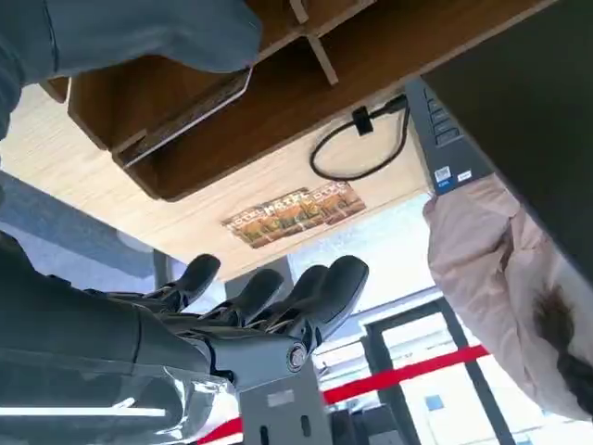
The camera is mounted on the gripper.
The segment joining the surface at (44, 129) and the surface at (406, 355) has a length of 137.4 inches.
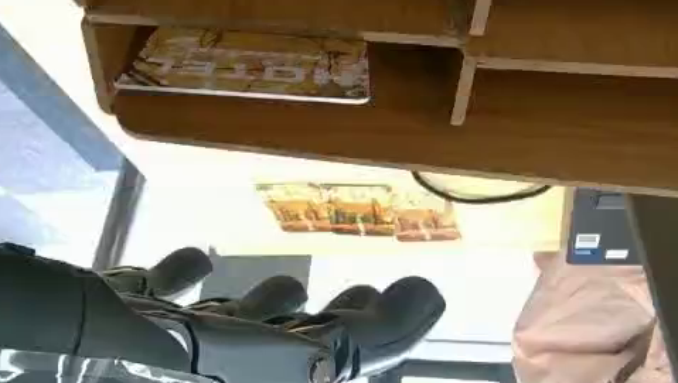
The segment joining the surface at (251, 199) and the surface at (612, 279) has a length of 20.2 inches.
